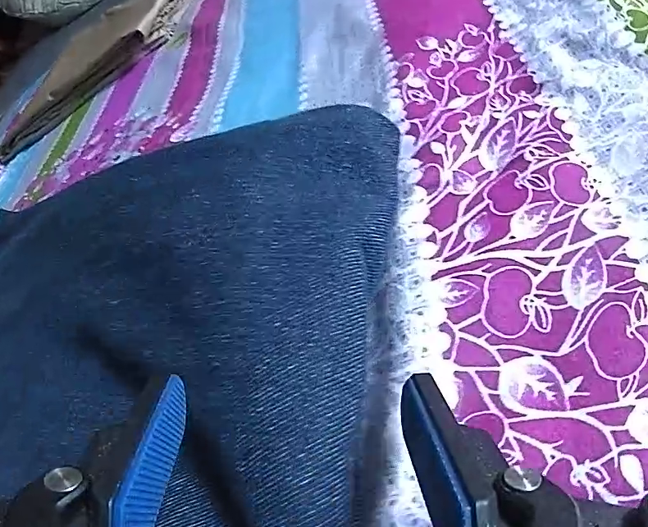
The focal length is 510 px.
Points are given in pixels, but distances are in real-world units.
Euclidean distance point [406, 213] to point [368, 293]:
0.044 metres
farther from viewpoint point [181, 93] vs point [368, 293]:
Point [181, 93]
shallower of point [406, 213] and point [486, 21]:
Point [406, 213]
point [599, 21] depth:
0.189 metres
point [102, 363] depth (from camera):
0.169 metres
